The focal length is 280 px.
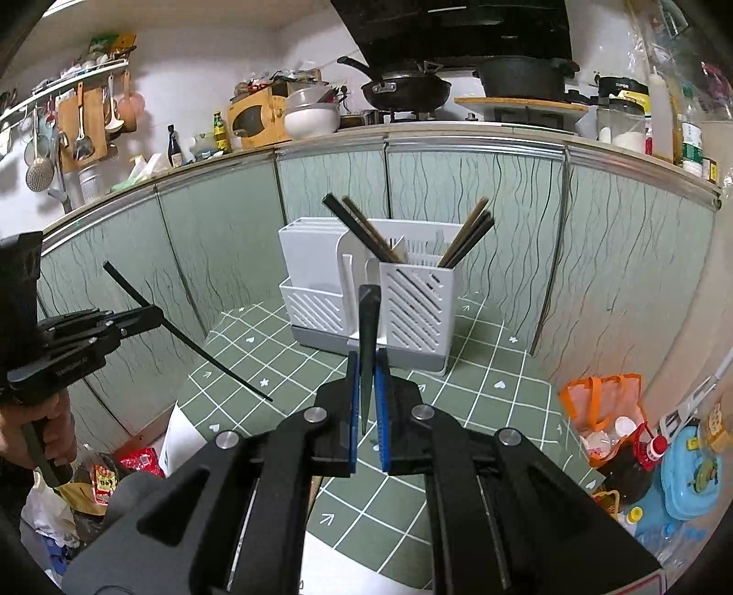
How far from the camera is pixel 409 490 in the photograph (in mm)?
228

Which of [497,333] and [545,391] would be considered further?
[497,333]

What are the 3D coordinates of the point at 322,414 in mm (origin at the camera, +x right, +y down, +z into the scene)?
(-12, 37, 79)

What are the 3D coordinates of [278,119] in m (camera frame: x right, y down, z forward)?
(-0.368, -0.751, 1.014)

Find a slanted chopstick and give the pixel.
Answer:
(202, 348)

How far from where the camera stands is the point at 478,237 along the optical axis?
0.223m

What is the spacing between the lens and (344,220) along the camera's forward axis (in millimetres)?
269

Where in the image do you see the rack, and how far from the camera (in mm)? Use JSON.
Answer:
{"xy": [416, 313], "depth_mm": 320}

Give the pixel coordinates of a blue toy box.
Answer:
(692, 476)

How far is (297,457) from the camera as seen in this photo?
0.061 m

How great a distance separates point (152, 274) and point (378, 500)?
0.786 m

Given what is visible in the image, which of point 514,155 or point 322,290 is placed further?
point 514,155

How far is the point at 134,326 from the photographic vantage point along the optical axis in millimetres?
159

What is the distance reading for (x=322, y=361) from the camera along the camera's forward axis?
0.404 meters

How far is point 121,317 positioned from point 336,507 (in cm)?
25.7

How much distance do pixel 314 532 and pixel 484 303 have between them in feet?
1.496

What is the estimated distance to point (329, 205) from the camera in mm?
262

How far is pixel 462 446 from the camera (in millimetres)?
64

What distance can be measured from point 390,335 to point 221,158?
77.0 cm

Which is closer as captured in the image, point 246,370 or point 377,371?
point 377,371
